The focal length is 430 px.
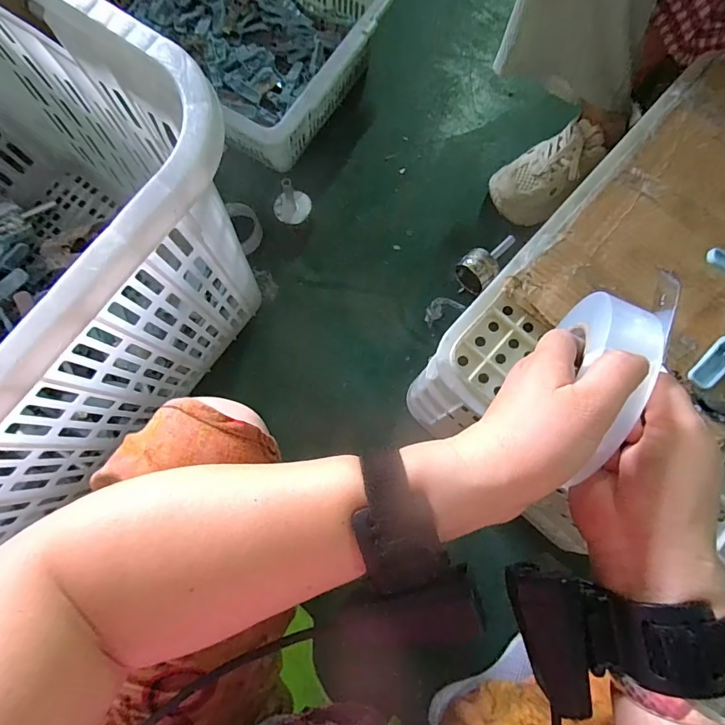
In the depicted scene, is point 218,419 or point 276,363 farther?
point 276,363

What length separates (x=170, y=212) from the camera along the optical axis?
0.330 meters

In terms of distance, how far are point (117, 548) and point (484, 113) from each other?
902 millimetres

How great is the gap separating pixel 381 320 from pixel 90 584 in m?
0.579

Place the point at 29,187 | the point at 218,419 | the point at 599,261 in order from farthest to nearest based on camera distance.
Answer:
1. the point at 29,187
2. the point at 599,261
3. the point at 218,419

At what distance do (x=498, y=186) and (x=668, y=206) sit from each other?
32.1 cm

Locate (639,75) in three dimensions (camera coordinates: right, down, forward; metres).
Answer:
(0.418, -0.432, 0.659)

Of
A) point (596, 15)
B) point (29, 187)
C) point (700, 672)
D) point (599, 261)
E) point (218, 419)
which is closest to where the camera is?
point (700, 672)

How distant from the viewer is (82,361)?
1.292 ft

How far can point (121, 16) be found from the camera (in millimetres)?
361

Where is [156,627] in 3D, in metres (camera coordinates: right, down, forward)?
(-0.091, 0.117, 0.190)

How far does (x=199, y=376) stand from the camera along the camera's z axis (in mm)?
669

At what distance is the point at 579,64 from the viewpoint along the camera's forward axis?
1.961 feet

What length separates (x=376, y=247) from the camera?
2.437 feet

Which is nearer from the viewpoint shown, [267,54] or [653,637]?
[653,637]

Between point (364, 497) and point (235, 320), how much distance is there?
52.0 centimetres

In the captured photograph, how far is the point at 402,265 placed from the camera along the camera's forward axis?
29.22 inches

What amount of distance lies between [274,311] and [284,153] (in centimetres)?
27.3

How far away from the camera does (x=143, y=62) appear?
0.360 meters

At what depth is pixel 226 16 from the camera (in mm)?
806

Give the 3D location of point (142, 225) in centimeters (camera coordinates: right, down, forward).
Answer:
(-15.9, -9.9, 31.6)

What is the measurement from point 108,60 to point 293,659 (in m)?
0.655

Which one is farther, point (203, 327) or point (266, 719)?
point (203, 327)
